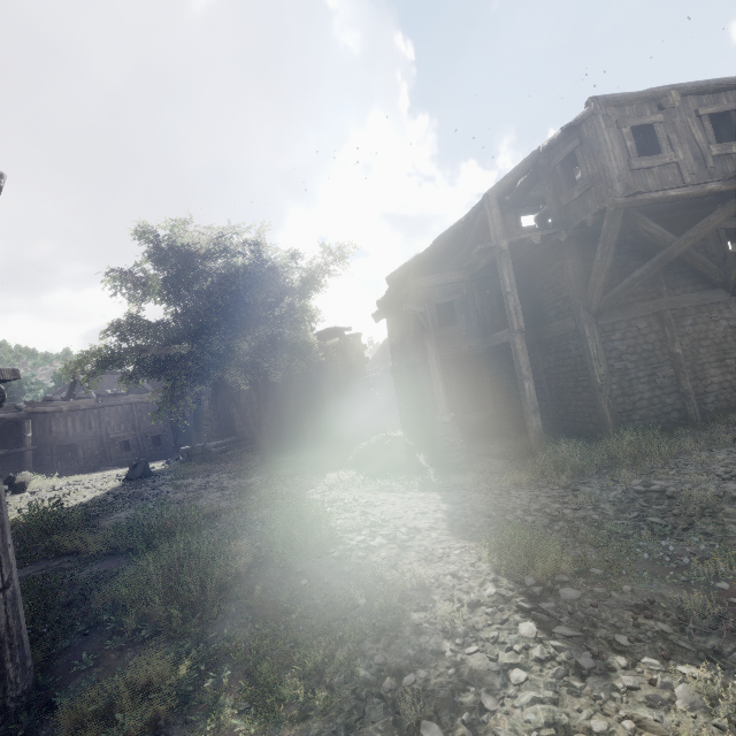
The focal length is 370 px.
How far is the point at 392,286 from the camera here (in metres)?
13.9

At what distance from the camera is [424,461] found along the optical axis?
11.9 m

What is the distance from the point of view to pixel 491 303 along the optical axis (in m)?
14.1

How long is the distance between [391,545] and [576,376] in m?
9.35

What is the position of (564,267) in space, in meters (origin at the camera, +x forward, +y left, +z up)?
(11.94, -6.36, 3.26)

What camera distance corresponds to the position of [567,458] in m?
8.89

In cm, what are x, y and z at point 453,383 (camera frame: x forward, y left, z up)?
(1593, -371, -67)

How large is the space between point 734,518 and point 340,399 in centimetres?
1667

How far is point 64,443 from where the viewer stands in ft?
90.1

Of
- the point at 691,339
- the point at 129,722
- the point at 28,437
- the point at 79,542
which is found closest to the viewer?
the point at 129,722

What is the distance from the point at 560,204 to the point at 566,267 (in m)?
2.05

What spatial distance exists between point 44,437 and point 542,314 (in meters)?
33.4

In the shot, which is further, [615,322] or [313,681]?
[615,322]

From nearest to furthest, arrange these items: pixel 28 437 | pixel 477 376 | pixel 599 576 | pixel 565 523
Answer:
pixel 599 576
pixel 565 523
pixel 477 376
pixel 28 437

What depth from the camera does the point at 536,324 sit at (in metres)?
14.1

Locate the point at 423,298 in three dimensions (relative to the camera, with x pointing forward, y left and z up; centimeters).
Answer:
(1395, -211, 264)

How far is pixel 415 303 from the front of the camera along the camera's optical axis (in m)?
13.9

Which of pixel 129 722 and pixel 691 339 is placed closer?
pixel 129 722

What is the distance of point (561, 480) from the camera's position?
8.31 m

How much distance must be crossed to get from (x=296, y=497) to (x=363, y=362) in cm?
1463

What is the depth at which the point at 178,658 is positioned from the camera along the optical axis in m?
4.11

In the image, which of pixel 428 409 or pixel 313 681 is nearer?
pixel 313 681

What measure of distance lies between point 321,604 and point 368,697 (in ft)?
4.59
